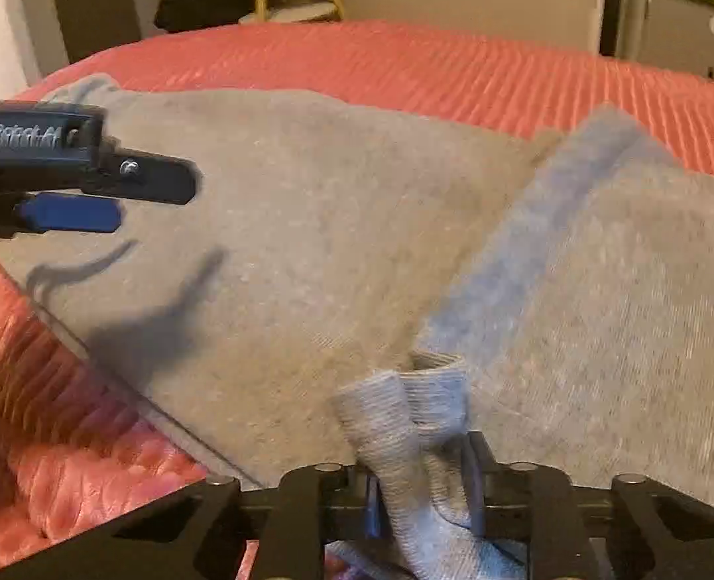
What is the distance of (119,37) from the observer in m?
2.190

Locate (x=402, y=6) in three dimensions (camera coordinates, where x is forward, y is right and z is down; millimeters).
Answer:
(1713, 141, -1120)

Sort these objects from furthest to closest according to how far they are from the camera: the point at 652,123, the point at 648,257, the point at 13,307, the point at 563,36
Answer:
the point at 563,36 → the point at 652,123 → the point at 13,307 → the point at 648,257

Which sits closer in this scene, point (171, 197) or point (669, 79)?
point (171, 197)

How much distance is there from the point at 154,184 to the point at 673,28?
1341 millimetres

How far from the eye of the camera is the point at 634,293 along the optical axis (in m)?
0.168

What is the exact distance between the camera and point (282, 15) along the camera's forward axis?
66.67 inches

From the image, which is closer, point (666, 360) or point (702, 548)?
point (702, 548)

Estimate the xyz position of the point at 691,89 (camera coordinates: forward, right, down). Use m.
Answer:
(0.395, 0.335, -0.220)

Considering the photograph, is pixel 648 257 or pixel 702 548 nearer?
pixel 702 548

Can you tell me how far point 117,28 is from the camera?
84.76 inches

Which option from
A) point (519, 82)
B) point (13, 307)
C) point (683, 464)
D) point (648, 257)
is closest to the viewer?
point (683, 464)

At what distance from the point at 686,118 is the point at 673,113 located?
1.3 centimetres

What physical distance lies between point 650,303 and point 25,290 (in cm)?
32.8

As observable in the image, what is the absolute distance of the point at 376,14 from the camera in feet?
5.829

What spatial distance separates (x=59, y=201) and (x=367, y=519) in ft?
0.647

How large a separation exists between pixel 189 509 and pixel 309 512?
2.4 cm

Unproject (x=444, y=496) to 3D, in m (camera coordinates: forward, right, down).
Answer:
(0.116, 0.021, 0.053)

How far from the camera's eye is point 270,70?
0.475 m

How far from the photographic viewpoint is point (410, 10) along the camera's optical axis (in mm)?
1708

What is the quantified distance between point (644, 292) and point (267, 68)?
0.447 metres

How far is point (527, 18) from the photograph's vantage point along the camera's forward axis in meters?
1.518

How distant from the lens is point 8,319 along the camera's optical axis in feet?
0.787
